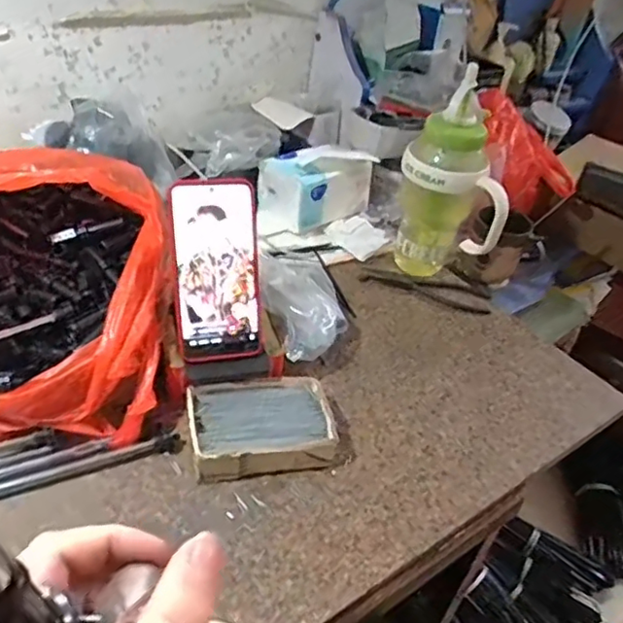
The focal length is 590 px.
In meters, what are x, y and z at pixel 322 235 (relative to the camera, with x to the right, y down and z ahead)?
(0.015, -0.109, 0.851)

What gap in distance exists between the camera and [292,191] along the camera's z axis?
0.808 metres

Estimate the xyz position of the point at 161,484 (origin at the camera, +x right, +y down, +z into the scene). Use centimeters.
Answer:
(-13.1, 15.1, 51.9)

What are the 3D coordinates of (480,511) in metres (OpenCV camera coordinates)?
(0.154, 0.182, 0.541)

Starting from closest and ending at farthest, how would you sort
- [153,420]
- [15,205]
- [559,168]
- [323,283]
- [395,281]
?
[153,420], [15,205], [323,283], [395,281], [559,168]

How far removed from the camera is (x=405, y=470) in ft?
1.857

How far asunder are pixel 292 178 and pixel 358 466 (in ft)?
1.336

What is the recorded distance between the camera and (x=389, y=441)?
0.594 m

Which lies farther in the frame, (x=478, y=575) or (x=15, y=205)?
(x=478, y=575)

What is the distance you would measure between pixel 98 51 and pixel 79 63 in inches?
1.15

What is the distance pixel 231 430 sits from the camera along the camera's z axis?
0.547m

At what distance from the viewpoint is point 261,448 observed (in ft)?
1.703

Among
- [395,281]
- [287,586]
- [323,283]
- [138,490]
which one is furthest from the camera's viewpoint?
[395,281]

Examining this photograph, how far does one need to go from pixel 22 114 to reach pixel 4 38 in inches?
3.69

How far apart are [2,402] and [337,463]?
0.297 metres

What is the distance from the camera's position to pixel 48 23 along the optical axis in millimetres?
710

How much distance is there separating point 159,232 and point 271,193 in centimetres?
29.9

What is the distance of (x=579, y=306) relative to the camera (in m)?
1.125

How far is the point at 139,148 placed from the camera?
73.0cm

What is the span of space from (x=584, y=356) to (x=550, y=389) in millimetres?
1038

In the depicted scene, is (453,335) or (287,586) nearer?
(287,586)

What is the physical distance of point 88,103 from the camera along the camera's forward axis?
28.65 inches

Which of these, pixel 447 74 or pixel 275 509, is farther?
pixel 447 74
